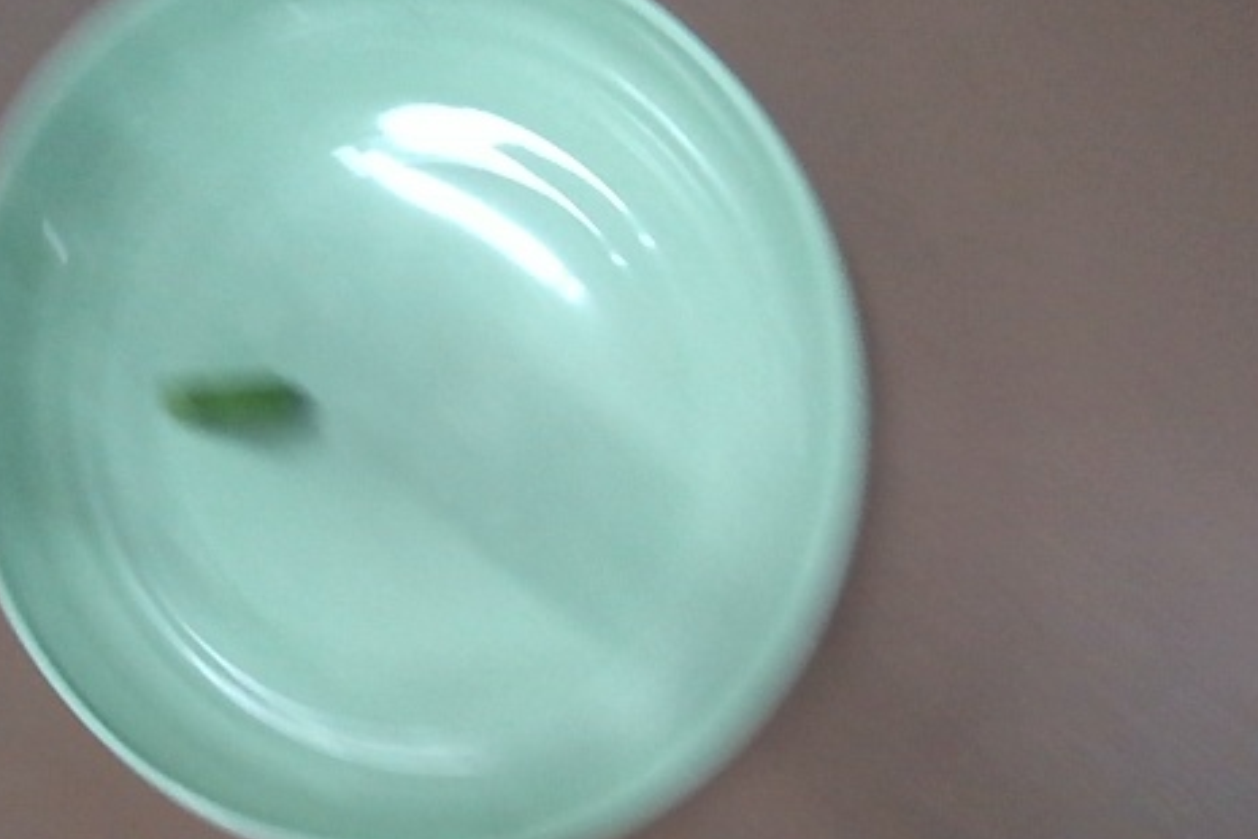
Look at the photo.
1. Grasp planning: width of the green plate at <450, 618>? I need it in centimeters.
The green plate at <450, 618>: about 21.3 cm.
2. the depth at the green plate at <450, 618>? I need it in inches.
Looks like 9.7 in.
